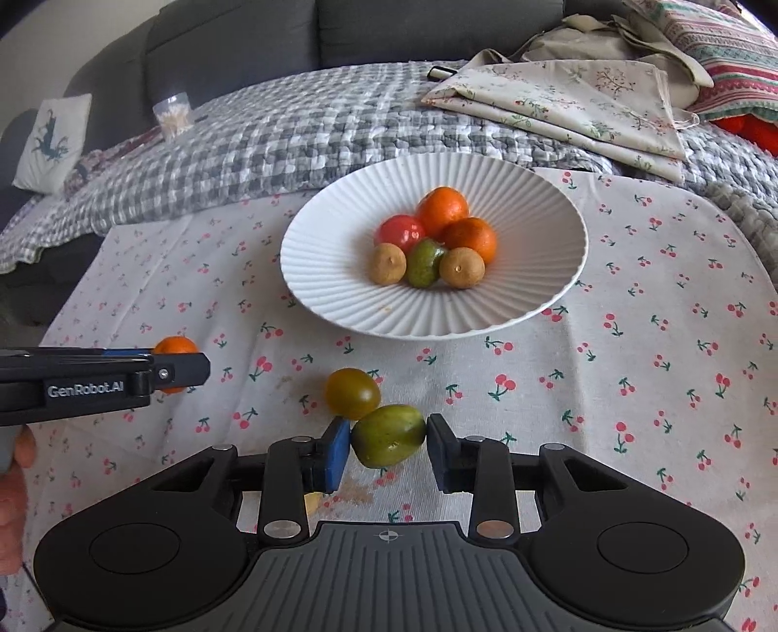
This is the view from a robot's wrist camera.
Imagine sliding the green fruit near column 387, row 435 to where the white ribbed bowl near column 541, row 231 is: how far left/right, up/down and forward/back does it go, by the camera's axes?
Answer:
Right: 109 mm, up: 111 mm, forward: 109 mm.
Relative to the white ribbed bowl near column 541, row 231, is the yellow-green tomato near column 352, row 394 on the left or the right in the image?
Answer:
Left.
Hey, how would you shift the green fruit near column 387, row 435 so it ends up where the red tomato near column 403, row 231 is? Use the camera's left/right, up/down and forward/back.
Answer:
Right: 10 mm, up: 109 mm, forward: 120 mm.
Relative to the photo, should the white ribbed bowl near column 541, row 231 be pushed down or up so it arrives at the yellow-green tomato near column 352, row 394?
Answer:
Down.
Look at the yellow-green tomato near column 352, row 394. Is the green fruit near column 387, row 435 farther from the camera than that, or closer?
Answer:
Closer.
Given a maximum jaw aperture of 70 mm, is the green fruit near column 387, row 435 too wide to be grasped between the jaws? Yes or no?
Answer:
No.
